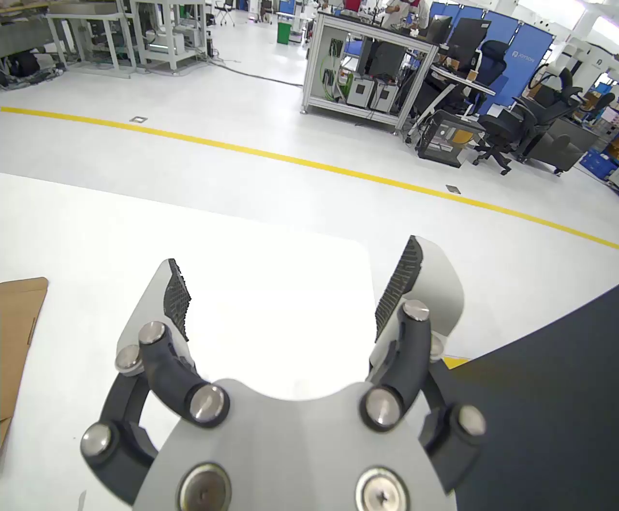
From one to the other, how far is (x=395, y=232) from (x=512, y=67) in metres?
6.810

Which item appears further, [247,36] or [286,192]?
[247,36]

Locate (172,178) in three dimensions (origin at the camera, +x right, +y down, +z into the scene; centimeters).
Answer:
(-85.1, -48.2, 154.5)

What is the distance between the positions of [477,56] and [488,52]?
99.3cm

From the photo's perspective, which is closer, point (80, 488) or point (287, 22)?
point (80, 488)

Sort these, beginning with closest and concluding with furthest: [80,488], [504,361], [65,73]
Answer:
[80,488], [504,361], [65,73]

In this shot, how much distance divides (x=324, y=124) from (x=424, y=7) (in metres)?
1.828

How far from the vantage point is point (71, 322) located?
0.287 m

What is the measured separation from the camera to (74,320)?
0.290 m

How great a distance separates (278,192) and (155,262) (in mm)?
1321

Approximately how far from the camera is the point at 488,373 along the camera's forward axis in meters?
0.680

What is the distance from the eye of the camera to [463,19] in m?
1.908

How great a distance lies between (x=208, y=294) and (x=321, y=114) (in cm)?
293.1

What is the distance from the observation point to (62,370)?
25.1 centimetres

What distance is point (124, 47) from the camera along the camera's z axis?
2.849 meters

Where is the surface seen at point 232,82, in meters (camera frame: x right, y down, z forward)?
(-0.880, -2.228, 2.987)

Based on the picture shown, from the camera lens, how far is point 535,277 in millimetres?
1496

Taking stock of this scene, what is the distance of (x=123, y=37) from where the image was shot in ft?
9.243

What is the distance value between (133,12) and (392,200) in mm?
3795

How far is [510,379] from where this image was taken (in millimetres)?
596

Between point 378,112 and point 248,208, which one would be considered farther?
point 378,112

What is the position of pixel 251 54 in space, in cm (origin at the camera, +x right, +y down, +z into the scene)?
(-88.5, -372.2, 420.6)

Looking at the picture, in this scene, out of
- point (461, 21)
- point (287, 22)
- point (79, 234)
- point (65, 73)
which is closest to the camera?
point (79, 234)
